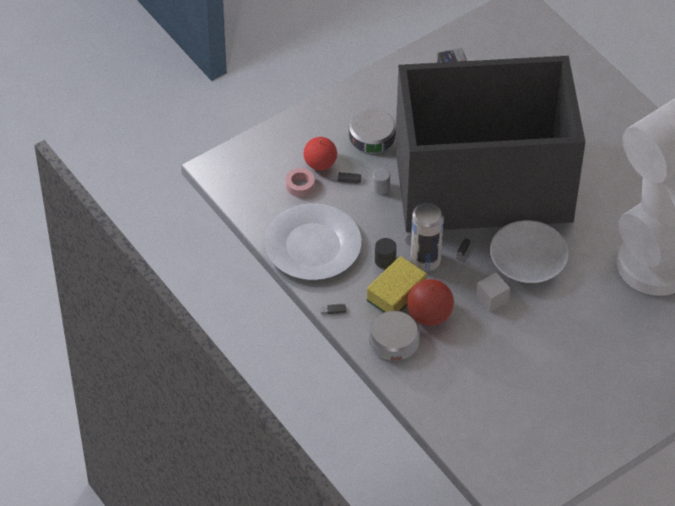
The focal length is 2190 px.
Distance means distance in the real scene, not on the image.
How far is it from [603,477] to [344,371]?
1.236 metres

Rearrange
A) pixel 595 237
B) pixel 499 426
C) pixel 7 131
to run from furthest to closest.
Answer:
pixel 7 131, pixel 595 237, pixel 499 426

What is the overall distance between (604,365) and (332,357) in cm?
114.3

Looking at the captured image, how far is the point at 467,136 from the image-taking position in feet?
13.047

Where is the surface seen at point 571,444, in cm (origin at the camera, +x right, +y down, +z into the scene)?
(38.6, 31.6, 361.2)

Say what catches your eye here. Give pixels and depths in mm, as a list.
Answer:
- plug (333, 309): 3769 mm
- can (427, 236): 3744 mm

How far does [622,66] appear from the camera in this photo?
5.279m

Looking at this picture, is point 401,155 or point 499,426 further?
point 401,155

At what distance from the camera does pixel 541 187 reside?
3.811 m

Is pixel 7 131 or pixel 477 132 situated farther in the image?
pixel 7 131

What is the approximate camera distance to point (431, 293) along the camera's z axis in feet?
12.165

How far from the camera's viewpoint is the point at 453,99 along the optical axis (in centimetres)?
389.3

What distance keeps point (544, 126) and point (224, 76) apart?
1.446 meters

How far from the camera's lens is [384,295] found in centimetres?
374.8

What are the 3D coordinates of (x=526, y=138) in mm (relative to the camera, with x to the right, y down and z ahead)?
(344, -208, 3995)

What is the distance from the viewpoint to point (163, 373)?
12.128 ft

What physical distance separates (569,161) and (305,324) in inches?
46.78

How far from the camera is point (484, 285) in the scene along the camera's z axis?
3.760m
